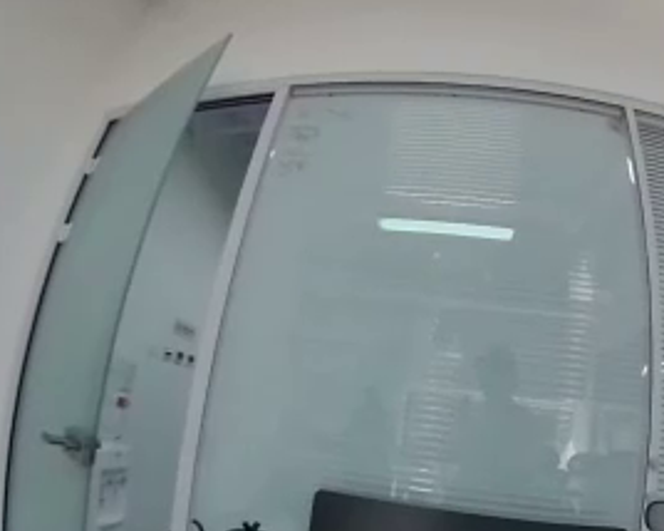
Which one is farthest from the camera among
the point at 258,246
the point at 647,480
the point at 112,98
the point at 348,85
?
the point at 112,98

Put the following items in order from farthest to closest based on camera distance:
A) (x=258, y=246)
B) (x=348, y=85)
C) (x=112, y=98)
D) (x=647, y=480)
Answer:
(x=112, y=98) > (x=348, y=85) > (x=258, y=246) > (x=647, y=480)

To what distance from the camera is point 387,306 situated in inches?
41.44

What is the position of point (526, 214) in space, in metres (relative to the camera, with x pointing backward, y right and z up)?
(-1.081, 0.588, 0.178)

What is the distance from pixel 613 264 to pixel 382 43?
124.6cm

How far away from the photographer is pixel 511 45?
4.564 feet

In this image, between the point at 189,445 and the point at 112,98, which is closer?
the point at 189,445

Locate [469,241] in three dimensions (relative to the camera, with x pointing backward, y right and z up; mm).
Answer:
(-1081, 404, 81)

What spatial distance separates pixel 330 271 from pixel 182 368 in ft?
7.003

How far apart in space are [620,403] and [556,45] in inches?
55.87

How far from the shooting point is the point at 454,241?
1091 mm

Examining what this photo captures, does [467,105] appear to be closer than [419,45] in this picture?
Yes

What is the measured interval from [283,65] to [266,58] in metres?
0.122

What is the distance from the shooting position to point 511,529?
688 millimetres

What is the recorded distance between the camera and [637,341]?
2.778 feet

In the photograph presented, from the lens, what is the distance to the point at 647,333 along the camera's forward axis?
848 mm

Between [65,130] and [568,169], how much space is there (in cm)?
229.1

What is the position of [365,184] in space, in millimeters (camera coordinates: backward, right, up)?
(-1246, 106, 265)

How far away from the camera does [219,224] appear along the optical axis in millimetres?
3152

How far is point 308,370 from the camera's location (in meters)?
1.027

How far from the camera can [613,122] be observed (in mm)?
1175

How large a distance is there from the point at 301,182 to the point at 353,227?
0.264m

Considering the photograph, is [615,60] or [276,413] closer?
[276,413]
